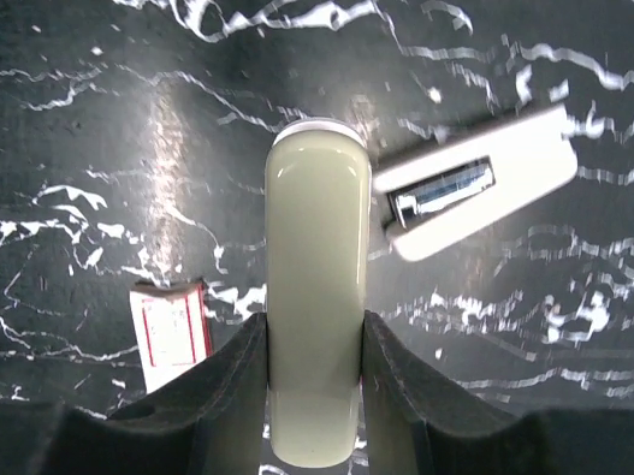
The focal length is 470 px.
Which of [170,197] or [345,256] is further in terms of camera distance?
[170,197]

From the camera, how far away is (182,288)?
0.896 feet

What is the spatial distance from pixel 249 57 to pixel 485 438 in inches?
9.42

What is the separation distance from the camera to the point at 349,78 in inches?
9.88

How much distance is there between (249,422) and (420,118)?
21.2 cm

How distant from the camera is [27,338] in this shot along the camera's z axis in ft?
0.93

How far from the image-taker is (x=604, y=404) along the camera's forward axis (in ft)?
1.02

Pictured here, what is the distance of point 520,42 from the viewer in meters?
0.25

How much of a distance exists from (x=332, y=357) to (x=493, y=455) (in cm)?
9.7

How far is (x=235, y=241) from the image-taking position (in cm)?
27.1

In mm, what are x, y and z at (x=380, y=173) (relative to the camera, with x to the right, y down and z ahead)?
(32, -32, 239)

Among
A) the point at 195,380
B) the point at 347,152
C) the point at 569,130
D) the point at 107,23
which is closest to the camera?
the point at 195,380

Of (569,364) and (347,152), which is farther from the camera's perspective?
(569,364)

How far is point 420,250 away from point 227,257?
0.11 m

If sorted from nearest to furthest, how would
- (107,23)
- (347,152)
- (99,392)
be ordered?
(347,152) < (107,23) < (99,392)

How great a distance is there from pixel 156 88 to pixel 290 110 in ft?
0.23

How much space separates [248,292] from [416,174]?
0.12 meters

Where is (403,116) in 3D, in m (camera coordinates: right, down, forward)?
(0.047, -0.065, 0.257)

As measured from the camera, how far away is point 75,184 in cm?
26.0

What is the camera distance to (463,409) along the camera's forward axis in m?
0.07

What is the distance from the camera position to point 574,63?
0.830 ft

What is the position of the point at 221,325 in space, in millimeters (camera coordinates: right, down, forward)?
(-57, 53, 284)

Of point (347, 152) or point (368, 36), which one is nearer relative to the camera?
point (347, 152)
